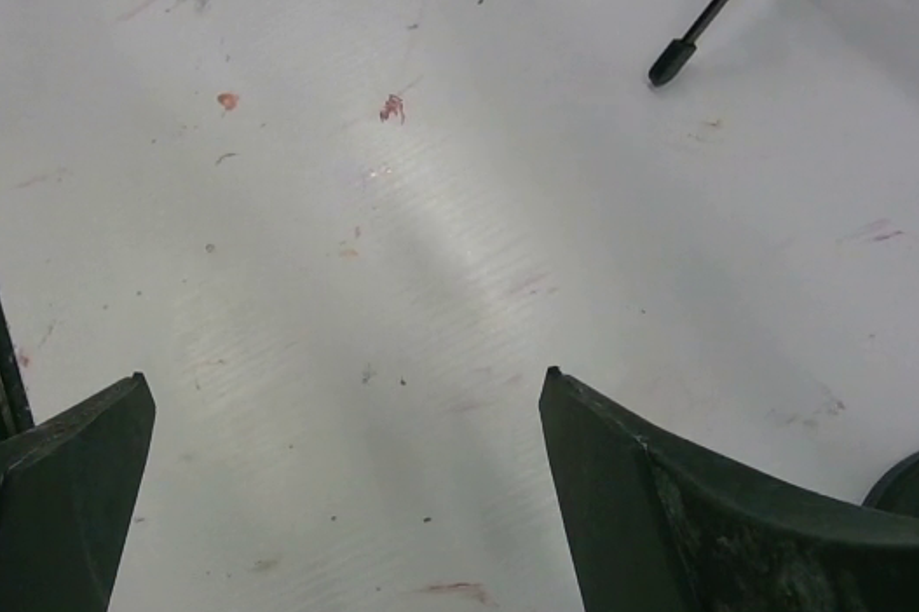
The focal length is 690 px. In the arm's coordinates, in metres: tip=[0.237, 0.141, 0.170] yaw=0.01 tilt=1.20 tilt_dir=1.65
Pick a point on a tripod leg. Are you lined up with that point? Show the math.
Tripod leg: pixel (672, 60)
Where the gripper would land if it went straight down: (425, 464)
Gap right in the picture ~ 0.122 m
Gap up in the picture ~ 0.176 m
Picture right, in the arm's axes = (cos(yaw), sin(yaw)) = (cos(0.01), sin(0.01)) = (1.000, 0.010)
Picture up, in the arm's axes = (-sin(yaw), cos(yaw)) = (-0.010, 1.000)
Move = gap right * picture right + gap up * picture up = 0.122 * (1.000, 0.010) + 0.176 * (-0.010, 1.000) = (0.120, 0.177) m
Goal = tip + move = (0.237, 0.141) + (0.120, 0.177) = (0.357, 0.318) m
Distance to move = sqrt(0.120**2 + 0.177**2) = 0.214 m
Lined up (within 0.02 m)? 0.214 >= 0.02, so no
